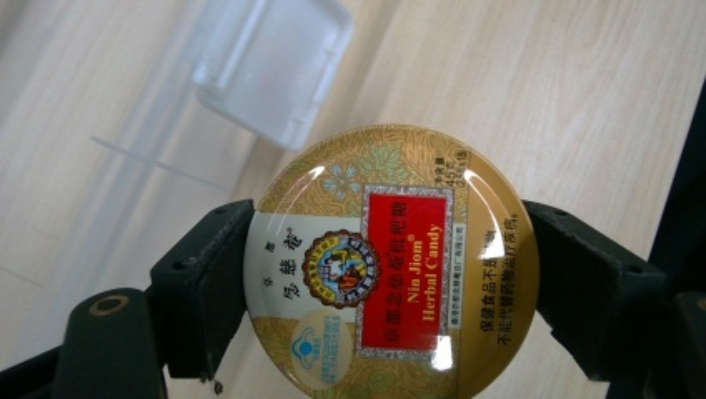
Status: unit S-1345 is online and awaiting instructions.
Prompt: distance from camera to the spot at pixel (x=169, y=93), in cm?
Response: 21.9 centimetres.

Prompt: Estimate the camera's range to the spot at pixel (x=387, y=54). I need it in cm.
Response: 21.9 centimetres.

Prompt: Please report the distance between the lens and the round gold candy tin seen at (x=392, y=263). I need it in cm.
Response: 8.0 centimetres.

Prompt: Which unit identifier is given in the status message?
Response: The status message gives the unit identifier S-1345.

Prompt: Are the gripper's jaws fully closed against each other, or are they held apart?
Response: Held apart, around an object

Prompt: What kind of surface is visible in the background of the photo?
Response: A light wood-grain surface

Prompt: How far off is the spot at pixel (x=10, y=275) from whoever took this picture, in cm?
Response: 20.9 centimetres.

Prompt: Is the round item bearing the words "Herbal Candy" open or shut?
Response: Shut

